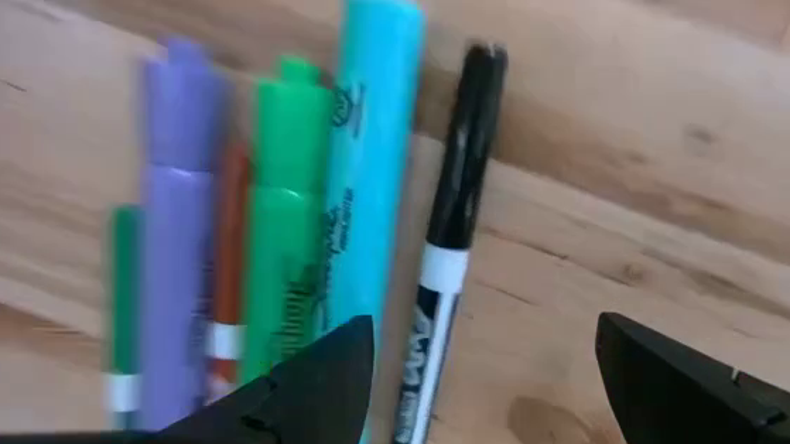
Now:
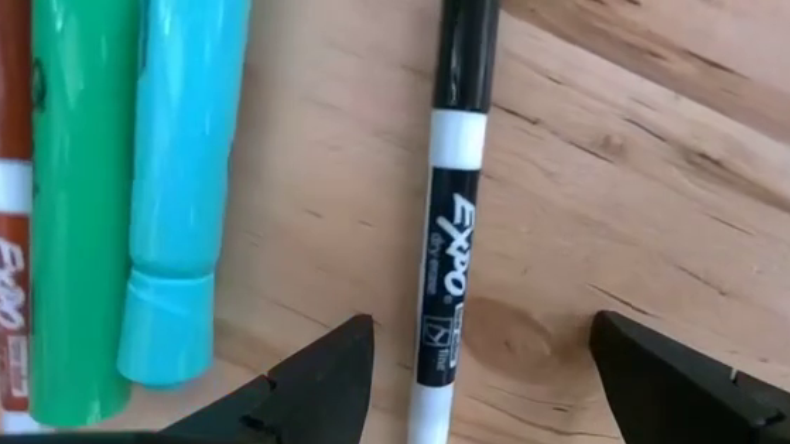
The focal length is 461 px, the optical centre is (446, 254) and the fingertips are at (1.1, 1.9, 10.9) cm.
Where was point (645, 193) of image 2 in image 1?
[660, 308]
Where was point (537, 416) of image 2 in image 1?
out of view
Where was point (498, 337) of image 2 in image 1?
[544, 428]
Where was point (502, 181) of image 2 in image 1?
[539, 305]
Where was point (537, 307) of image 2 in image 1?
[577, 406]
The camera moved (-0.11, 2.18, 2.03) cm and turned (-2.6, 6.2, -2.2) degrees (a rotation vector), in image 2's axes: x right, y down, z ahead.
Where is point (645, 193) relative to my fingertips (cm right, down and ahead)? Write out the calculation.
Same point in image 1: (660, 308)
Lens distortion: small
Corrected for the turn = (660, 308) rotated by (2.6, -6.2, 2.2) degrees = (600, 292)
Disparity in y = 292 - 193 = 99 px
Pixels from centre = 292 - 254 = 38 px
Depth = (focal length · move down - pixels from centre · move ahead) / disparity = (461 · 2.18 - 38 · 2.03) / 99 = (1004.98 - 77.14) / 99 = 927.84 / 99 = 9.4 cm
Right of the camera = (x - centre x) · depth / focal length = (645 - 446) · 9.4 / 461 = 4.1 cm
Down from the camera = (y - centre y) · depth / focal length = (193 - 254) · 9.4 / 461 = -1.2 cm
Offset = (right, down, depth) - fingertips = (4.1, -1.2, 9.4) - (1.1, 1.9, 10.9) = (3.0, -3.1, -1.5) cm
Would closing now pinch that exact spot? no
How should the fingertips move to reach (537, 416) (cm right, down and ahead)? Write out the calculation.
Same point in image 1: out of view, so can't triangulate
Depth ≈ 10.7 cm
Right of the camera = (x - centre x) · depth / focal length = (537 - 446) · 10.7 / 461 = 2.1 cm
Down from the camera = (y - centre y) · depth / focal length = (416 - 254) · 10.7 / 461 = 3.8 cm
Offset = (right, down, depth) - fingertips = (2.1, 3.8, 10.7) - (1.1, 1.9, 10.9) = (1.0, 1.9, -0.2) cm
Would closing now pinch that exact spot? maybe
